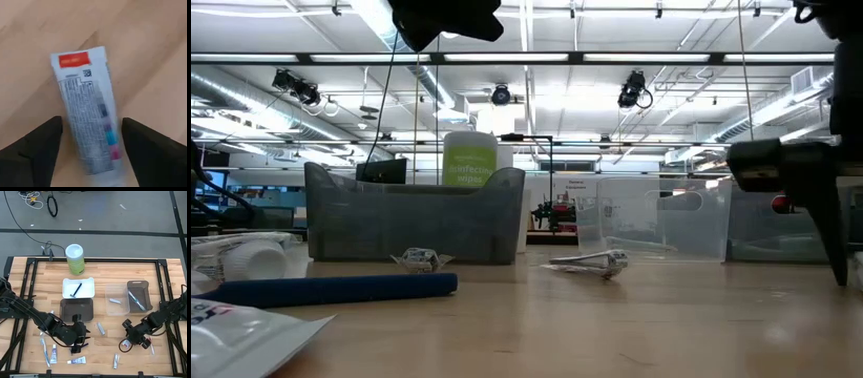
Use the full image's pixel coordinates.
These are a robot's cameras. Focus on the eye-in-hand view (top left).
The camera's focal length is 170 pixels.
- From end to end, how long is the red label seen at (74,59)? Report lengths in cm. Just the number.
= 1.8
